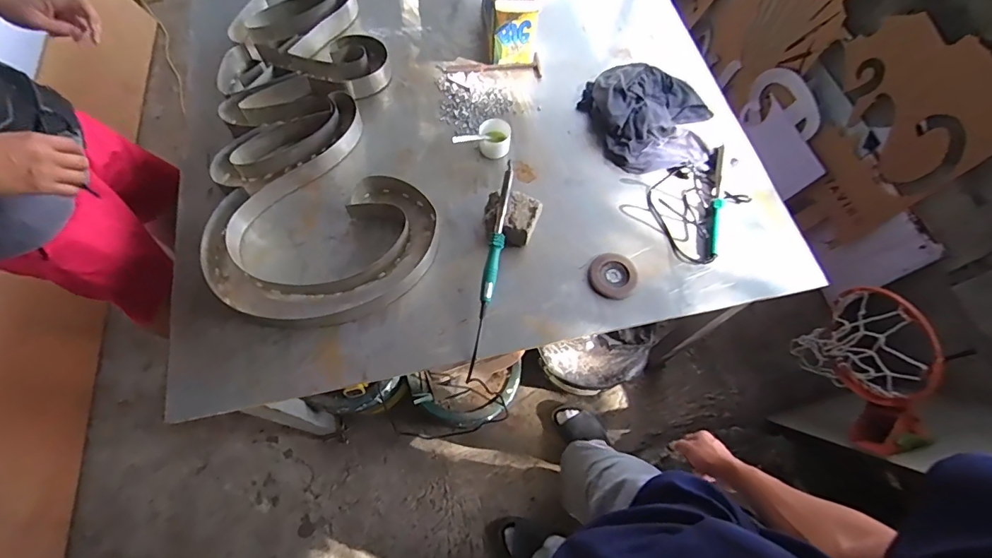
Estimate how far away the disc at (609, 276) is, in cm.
87.7
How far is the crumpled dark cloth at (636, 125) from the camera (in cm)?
102.1
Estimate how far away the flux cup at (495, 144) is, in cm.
97.2
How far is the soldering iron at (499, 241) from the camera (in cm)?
84.6
